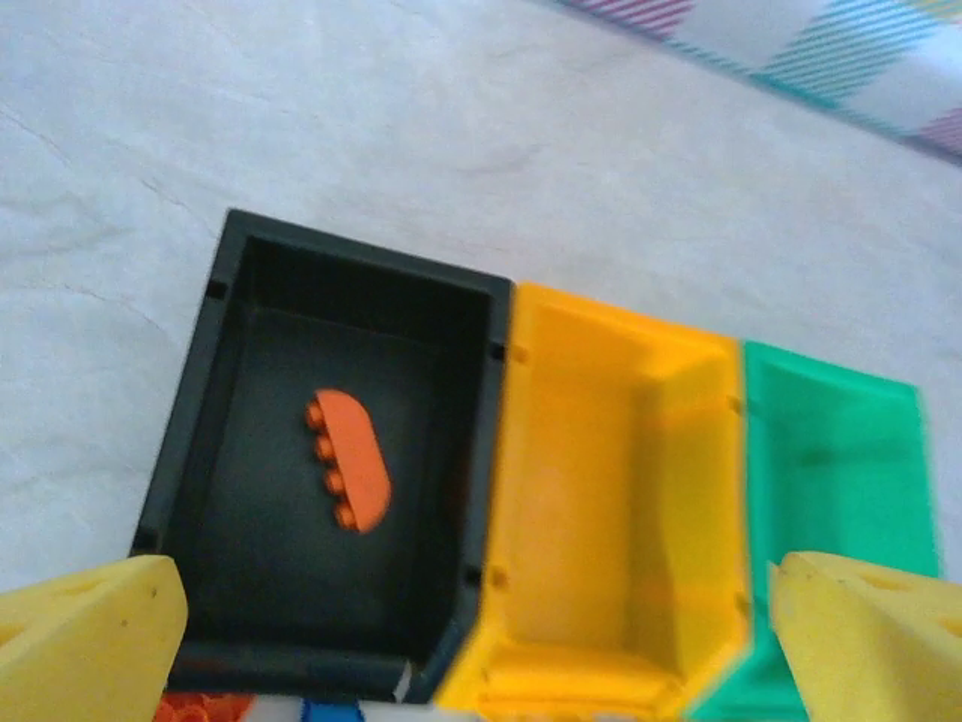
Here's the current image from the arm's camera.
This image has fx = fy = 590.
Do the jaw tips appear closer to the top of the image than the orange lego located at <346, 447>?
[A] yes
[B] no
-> B
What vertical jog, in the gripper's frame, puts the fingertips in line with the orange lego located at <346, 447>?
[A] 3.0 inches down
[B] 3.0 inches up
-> A
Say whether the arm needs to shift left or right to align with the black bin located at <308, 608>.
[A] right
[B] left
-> B
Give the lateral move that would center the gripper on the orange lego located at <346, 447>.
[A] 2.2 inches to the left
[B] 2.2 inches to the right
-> A
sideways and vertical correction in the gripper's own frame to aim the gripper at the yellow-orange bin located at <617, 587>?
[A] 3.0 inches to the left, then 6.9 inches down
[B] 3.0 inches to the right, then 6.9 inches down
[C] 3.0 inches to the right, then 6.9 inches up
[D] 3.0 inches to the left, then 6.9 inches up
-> B
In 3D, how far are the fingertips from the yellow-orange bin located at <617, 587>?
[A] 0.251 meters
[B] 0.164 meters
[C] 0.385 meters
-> A
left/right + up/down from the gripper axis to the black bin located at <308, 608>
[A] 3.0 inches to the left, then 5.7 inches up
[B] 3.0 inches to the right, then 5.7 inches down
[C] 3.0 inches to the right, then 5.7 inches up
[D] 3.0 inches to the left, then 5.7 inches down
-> D
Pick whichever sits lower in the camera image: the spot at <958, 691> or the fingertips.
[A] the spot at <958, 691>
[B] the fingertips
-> A
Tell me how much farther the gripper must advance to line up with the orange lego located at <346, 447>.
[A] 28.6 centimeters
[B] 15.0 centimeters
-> B
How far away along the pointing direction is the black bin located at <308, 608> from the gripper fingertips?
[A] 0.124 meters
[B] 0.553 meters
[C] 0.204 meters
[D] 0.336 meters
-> A
